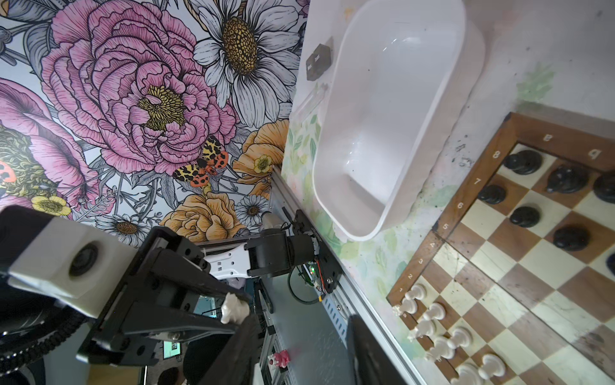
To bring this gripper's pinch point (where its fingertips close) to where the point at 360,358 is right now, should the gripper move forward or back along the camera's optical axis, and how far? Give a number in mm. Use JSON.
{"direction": "back", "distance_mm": 23}

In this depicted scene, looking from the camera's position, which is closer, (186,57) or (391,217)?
(391,217)

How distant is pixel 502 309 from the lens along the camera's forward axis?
0.621 ft

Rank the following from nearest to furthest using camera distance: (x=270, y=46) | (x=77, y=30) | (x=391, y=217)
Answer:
1. (x=391, y=217)
2. (x=77, y=30)
3. (x=270, y=46)

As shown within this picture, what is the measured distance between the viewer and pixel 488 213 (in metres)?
0.194

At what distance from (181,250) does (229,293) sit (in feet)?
0.260

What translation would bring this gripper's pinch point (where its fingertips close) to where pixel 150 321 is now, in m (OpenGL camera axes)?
(-0.108, -0.029, -0.061)

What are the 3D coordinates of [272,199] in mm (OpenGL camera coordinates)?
(-99, 14, -731)

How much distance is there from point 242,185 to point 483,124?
2.015 feet

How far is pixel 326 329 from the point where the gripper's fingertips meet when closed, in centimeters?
44.0

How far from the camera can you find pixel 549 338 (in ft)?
0.542

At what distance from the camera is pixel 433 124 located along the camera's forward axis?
0.198m

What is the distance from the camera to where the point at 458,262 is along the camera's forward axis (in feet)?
0.718

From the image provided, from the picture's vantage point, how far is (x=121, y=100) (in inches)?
18.28

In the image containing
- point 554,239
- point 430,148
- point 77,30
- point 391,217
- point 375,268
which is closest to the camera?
point 554,239

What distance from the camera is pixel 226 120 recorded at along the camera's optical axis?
0.575 metres

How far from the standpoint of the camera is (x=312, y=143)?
1.594 ft

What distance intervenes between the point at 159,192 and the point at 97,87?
25.3 centimetres

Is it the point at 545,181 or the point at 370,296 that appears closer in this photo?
the point at 545,181

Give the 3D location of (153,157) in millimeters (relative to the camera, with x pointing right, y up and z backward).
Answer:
(-378, 110, -549)

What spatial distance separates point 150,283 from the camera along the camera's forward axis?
17.3 cm

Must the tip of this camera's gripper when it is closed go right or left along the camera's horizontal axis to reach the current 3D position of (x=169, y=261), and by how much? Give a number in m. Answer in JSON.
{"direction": "left", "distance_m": 0.108}

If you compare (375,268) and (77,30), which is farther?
(77,30)

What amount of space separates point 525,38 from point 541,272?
178 mm

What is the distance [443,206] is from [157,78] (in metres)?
0.588

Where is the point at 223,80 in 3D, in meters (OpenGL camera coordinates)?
(-0.190, 0.282, -0.523)

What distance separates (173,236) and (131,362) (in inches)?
3.70
